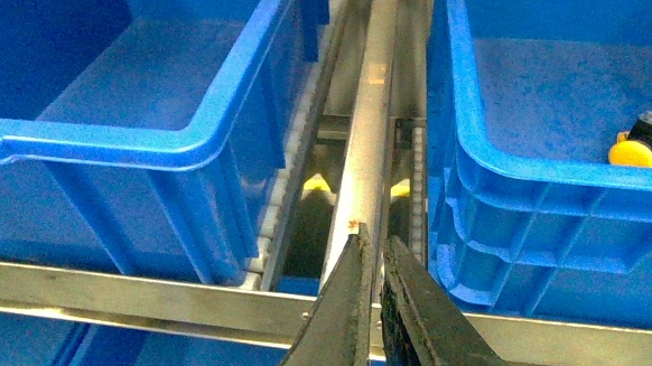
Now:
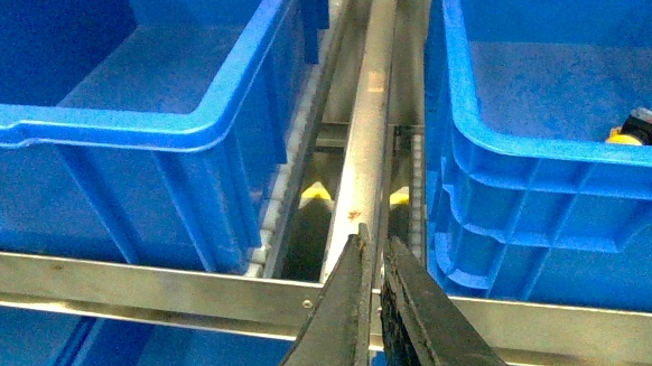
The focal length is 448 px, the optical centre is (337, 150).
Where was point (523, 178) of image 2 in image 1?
[531, 199]
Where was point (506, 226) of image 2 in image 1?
[512, 245]
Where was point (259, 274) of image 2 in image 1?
[256, 284]
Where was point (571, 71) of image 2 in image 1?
[578, 70]
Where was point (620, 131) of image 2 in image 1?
[627, 136]
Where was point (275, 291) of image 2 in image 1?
[273, 303]
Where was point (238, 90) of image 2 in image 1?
[233, 102]
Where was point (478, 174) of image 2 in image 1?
[483, 194]
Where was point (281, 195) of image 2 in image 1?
[280, 200]
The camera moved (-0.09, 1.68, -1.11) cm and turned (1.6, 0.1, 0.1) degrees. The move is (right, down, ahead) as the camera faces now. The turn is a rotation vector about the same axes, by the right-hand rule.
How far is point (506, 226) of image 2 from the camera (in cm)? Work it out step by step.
In image 1: (512, 245)
Lens distortion: small
With the camera's turn undone = (512, 245) rotated by (-1.6, -0.1, -0.1) degrees = (512, 258)
Shift in y = 258 − 226 = 32 px
Pixels from centre = 258 − 150 = 108 px
Depth = (focal length × move down − pixels from centre × move ahead) ÷ shift = (448 × 1.68 − 108 × (-1.11)) ÷ 32 = (752.64 − (-119.88)) ÷ 32 = 872.52 ÷ 32 = 27.3 cm
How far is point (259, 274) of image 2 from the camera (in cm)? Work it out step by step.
In image 1: (256, 284)
Lens distortion: small
With the camera's turn undone = (256, 284) rotated by (-1.6, -0.1, -0.1) degrees = (255, 298)
Shift in y = 298 − 274 = 24 px
Pixels from centre = 298 − 150 = 148 px
Depth = (focal length × move down − pixels from centre × move ahead) ÷ shift = (448 × 1.68 − 148 × (-1.11)) ÷ 24 = (752.64 − (-164.28)) ÷ 24 = 916.92 ÷ 24 = 38.2 cm
